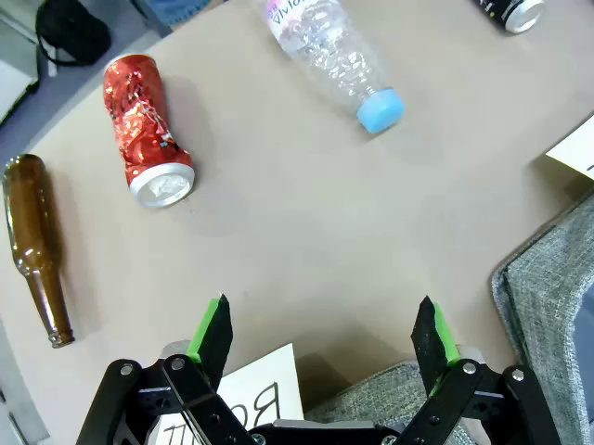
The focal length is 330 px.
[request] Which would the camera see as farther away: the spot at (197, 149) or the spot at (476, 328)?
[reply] The spot at (197, 149) is more distant.
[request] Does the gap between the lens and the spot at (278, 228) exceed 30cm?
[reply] No
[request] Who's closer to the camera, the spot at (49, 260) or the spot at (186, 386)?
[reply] It's the spot at (186, 386).
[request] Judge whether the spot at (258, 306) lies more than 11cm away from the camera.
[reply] Yes
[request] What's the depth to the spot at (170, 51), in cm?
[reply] Maybe 24.4cm.
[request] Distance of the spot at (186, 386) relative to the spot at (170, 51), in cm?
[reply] Close to 27.3cm.
